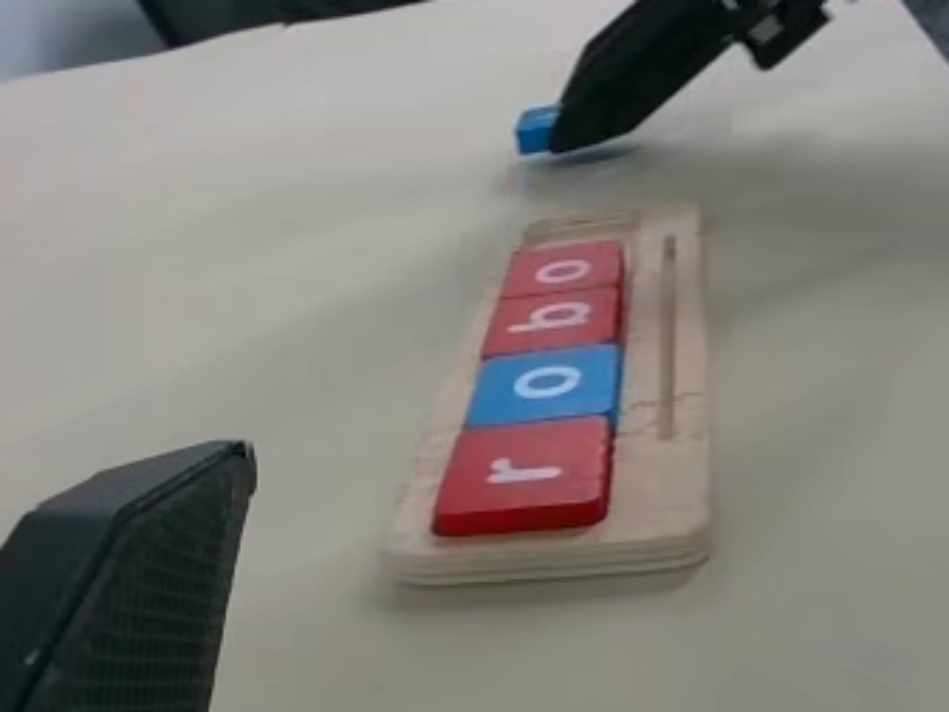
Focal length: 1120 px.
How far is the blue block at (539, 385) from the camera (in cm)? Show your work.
Physical size ≈ 3.3 cm
Edge pixels: (476, 389), (620, 381)
Size in the image = √((620 − 476)² + (389 − 381)²) = 144 px
Depth = focal length × physical size ÷ size in the image = 1120 × 3.3 ÷ 144 = 25.7 cm
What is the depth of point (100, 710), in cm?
6.9
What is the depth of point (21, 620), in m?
0.066
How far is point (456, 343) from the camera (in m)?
0.298
